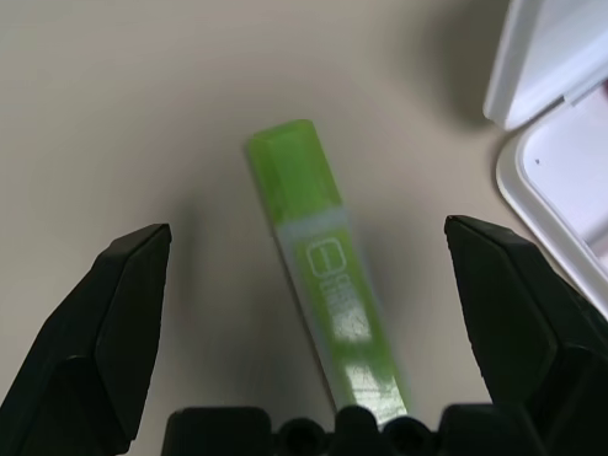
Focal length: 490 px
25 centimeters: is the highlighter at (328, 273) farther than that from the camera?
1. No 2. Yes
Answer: 1.
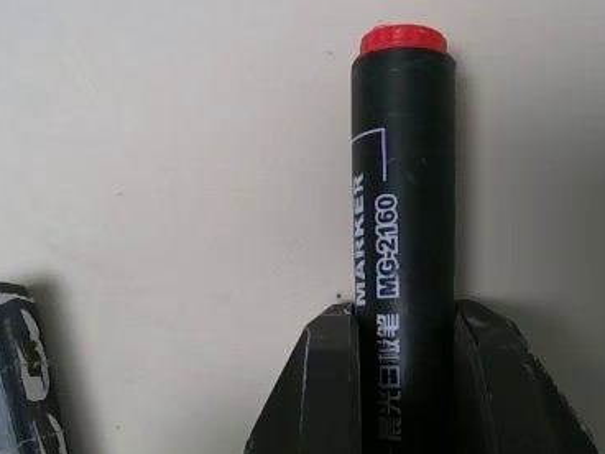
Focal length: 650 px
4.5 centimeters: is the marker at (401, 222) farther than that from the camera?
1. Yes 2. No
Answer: 1.
